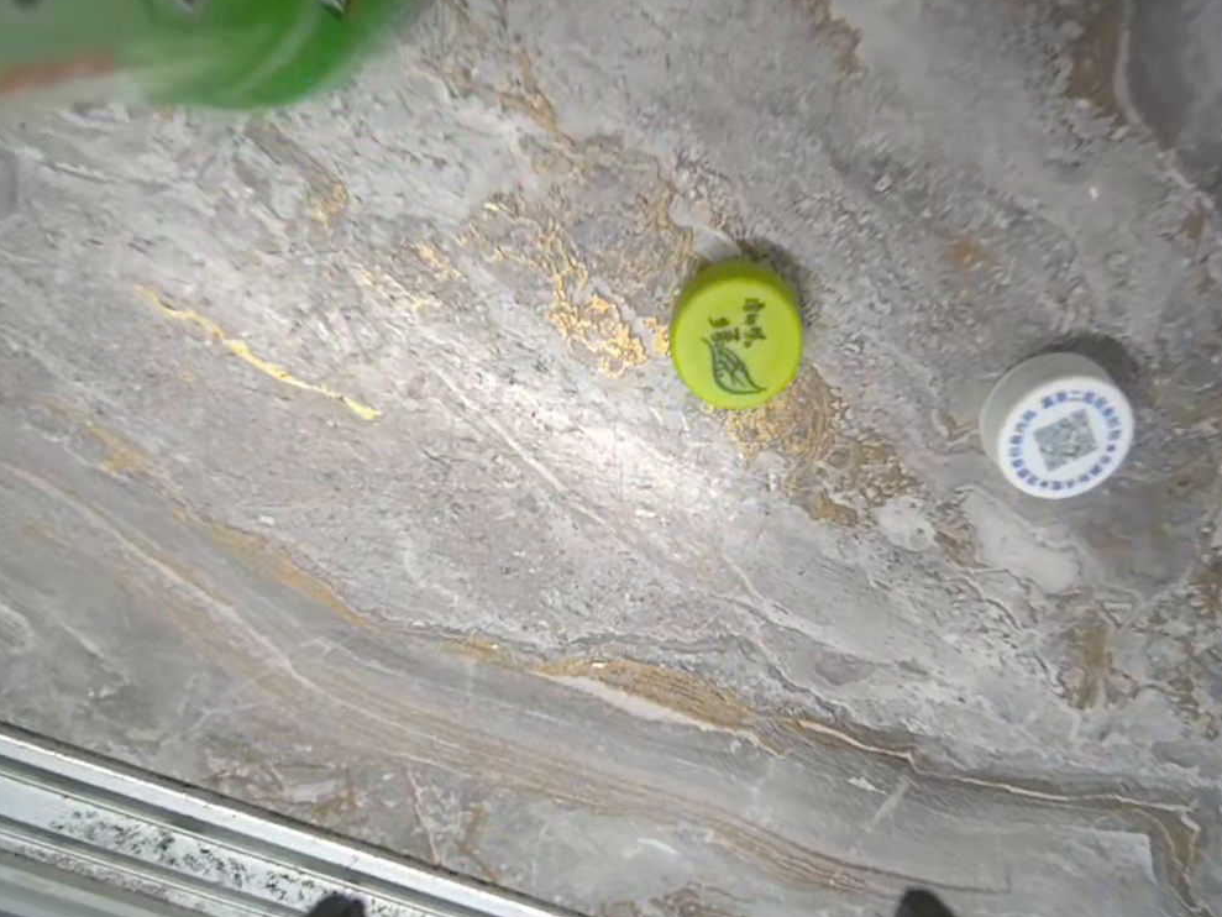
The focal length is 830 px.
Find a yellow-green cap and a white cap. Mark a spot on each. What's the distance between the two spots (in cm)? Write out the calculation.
Yellow-green cap: at (737, 350), depth ≈ 18.5 cm
White cap: at (1064, 440), depth ≈ 18.9 cm
Difference in the image plane ≈ 7.7 cm
Depth difference = 18.9 - 18.5 = 0.4 cm
Distance = √(difference in the image plane² + depth difference²) = √(7.7² + 0.4²) = 7.7 cm
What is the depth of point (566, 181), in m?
0.18
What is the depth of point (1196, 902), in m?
0.27
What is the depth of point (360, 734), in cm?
26.3
